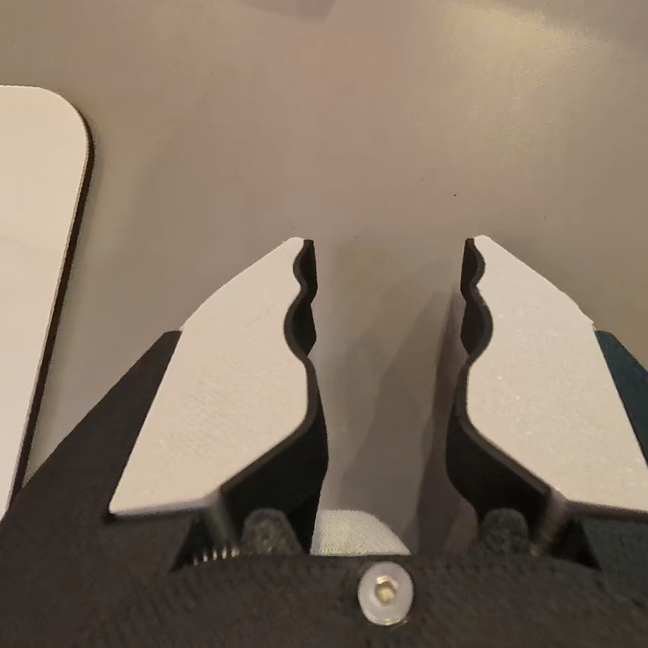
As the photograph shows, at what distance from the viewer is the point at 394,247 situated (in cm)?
15.4

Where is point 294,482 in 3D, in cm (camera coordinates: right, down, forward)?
(-0.3, 2.4, 7.5)

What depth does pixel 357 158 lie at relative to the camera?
159mm

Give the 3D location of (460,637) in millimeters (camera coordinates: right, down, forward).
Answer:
(15, 31, 47)

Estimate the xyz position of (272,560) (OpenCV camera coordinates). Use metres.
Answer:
(-0.005, 0.027, 0.056)

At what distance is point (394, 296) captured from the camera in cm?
15.3

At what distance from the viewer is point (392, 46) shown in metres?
0.159

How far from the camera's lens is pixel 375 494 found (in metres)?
0.151

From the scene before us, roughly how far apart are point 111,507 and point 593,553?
6.3cm

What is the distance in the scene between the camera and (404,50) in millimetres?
158

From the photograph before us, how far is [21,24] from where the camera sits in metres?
0.198

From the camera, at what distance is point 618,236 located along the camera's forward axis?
0.135 metres

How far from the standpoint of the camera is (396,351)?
5.97 inches
